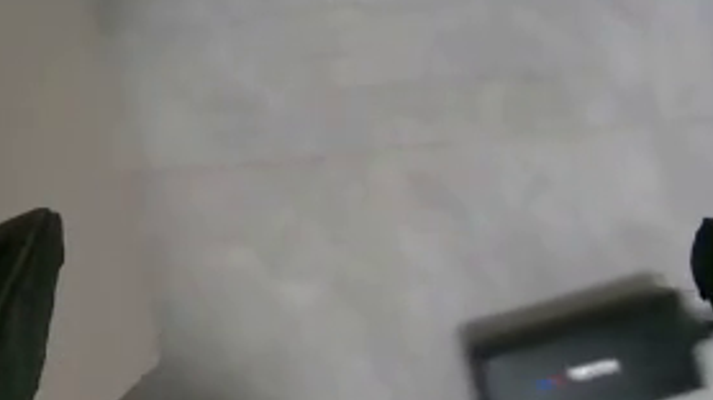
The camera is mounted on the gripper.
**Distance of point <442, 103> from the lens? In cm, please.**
approx. 79.1 cm

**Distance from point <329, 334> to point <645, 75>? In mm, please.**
approx. 388 mm

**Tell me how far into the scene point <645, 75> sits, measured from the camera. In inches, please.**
approx. 32.3 in

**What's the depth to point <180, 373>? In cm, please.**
approx. 74.8 cm

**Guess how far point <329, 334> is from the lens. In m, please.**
approx. 0.764 m

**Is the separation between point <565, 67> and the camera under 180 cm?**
yes

